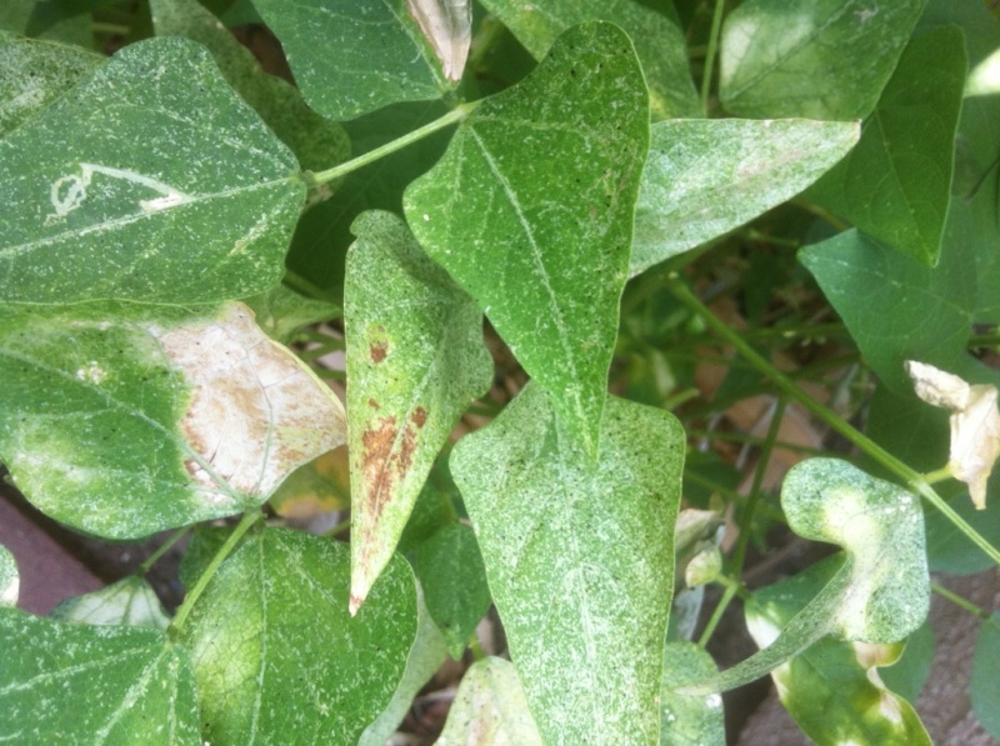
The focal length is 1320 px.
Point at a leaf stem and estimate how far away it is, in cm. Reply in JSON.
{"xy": [390, 146], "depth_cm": 23.5}
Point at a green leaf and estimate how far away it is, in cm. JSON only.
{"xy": [546, 214], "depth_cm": 21.3}
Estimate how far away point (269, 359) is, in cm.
24.6
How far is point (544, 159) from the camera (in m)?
0.22
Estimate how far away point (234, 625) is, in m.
0.26
